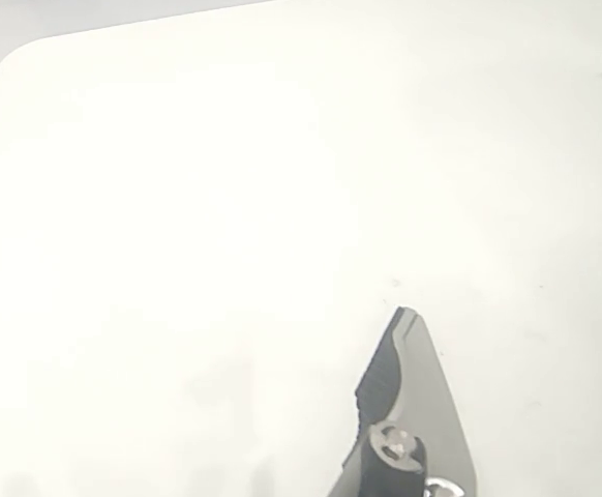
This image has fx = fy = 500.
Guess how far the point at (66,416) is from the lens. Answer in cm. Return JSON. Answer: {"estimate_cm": 25.1}
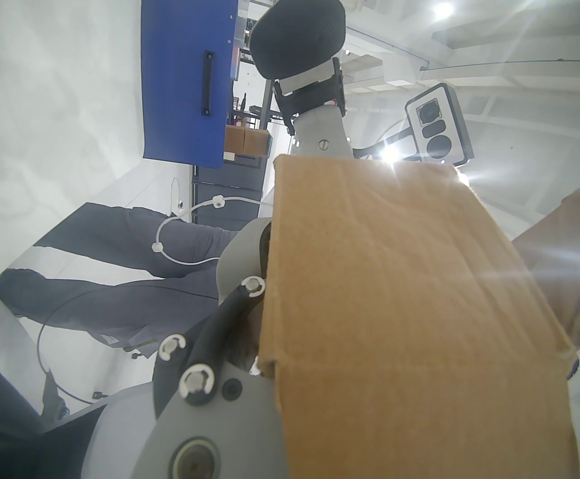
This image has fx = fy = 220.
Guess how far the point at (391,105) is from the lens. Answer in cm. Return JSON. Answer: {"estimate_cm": 561.5}
